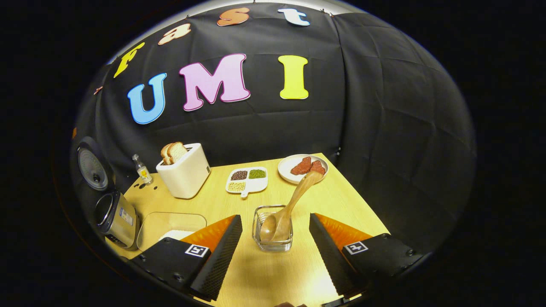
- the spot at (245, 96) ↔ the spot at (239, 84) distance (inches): 3.0
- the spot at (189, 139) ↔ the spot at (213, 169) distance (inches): 9.6
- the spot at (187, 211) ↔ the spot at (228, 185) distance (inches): 7.8
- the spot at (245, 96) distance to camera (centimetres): 61.2
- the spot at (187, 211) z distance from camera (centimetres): 36.7
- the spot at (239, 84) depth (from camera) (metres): 0.577
